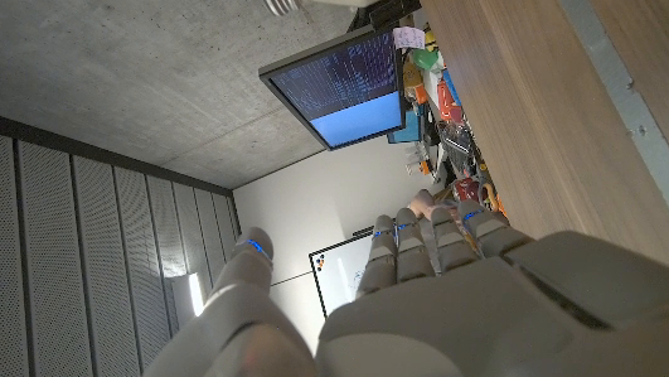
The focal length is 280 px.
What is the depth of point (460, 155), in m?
0.867
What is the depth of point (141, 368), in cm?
137.8
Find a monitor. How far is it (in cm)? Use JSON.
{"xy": [335, 82], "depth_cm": 83.1}
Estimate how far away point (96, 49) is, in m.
1.041
